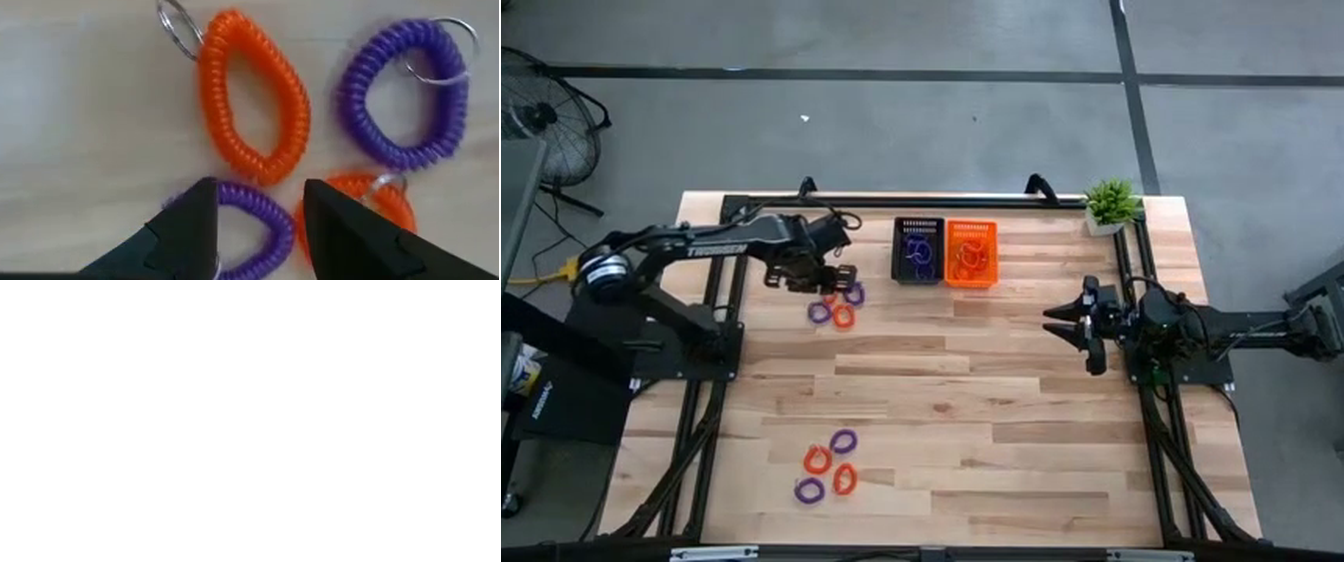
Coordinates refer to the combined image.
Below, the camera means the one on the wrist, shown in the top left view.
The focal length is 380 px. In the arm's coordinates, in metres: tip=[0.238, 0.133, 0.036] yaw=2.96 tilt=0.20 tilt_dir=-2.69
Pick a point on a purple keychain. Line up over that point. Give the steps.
Purple keychain: at (253, 234)
Spot straight below the gripper: (246, 162)
Offset right in the image ≈ 0.006 m
Offset up in the image ≈ -0.037 m
Image right, in the arm's axes = (cos(yaw), sin(yaw)) = (cos(2.96), sin(2.96)) = (-0.984, 0.181)
Image up, in the arm's axes = (-sin(yaw), cos(yaw)) = (-0.181, -0.984)
Move = offset right × image right + offset up × image up = 0.006 × (-0.984, 0.181) + (-0.037) × (-0.181, -0.984) = (0.001, 0.037) m
Goal = tip + move = (0.238, 0.133) + (0.001, 0.037) = (0.239, 0.170) m
Distance to move = √(0.001² + 0.037²) = 0.037 m
Lined up to begin with (within 0.02 m)? 0.037 ≥ 0.02, so no
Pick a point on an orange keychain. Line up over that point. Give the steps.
Orange keychain: at (253, 93)
Spot straight below the gripper: (246, 162)
Offset right in the image ≈ 0.005 m
Offset up in the image ≈ 0.024 m
Image right, in the arm's axes = (cos(yaw), sin(yaw)) = (cos(2.96), sin(2.96)) = (-0.984, 0.181)
Image up, in the arm's axes = (-sin(yaw), cos(yaw)) = (-0.181, -0.984)
Move = offset right × image right + offset up × image up = 0.005 × (-0.984, 0.181) + 0.024 × (-0.181, -0.984) = (-0.009, -0.023) m
Goal = tip + move = (0.238, 0.133) + (-0.009, -0.023) = (0.229, 0.110) m
Distance to move = √((-0.009)² + (-0.023)²) = 0.025 m
Lined up to begin with (within 0.02 m)? 0.025 ≥ 0.02, so no
